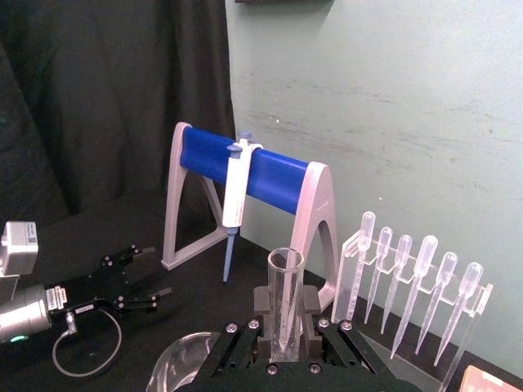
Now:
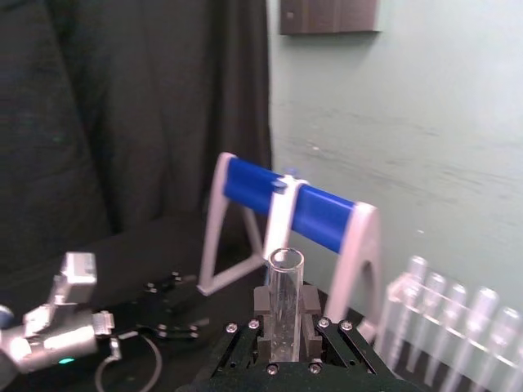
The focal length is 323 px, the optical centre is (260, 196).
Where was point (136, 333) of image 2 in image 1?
[93, 306]
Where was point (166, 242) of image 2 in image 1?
[127, 221]
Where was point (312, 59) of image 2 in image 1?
[270, 28]
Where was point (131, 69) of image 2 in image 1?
[76, 38]
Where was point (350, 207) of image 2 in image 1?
[305, 168]
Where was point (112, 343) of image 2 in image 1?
[68, 318]
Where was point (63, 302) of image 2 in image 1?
[3, 274]
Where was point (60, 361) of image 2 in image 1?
[12, 339]
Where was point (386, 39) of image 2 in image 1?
[342, 7]
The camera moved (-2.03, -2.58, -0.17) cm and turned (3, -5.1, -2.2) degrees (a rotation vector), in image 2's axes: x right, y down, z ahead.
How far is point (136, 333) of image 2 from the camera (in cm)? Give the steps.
Match in image 1: (93, 306)
Lens distortion: small
Without the rotation = (93, 306) rotated by (-3, 5.1, 2.2) degrees = (121, 314)
Parallax in y = 314 - 333 = -19 px
Pixels from centre = 314 - 196 = 118 px
Depth = (focal length * move down - pixels from centre * move ahead) / parallax = (323 * (-2.58) - 118 * (-0.17)) / (-19) = (-833.34 - (-20.06)) / (-19) = -813.28 / (-19) = 42.8 cm
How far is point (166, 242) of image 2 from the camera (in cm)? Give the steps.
Match in image 1: (127, 221)
Lens distortion: small
Without the rotation = (127, 221) rotated by (-3, 5.1, 2.2) degrees = (158, 233)
Parallax in y = 233 - 242 = -9 px, too small to triangulate
Estimated depth ~ 80.6 cm
